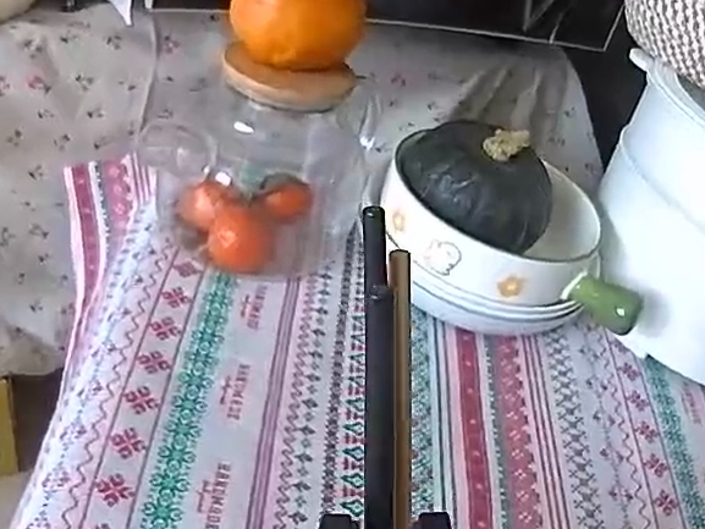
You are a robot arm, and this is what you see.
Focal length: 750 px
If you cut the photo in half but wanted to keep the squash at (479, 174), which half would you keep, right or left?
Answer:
Right
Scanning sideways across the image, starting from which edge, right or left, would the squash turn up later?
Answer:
Left
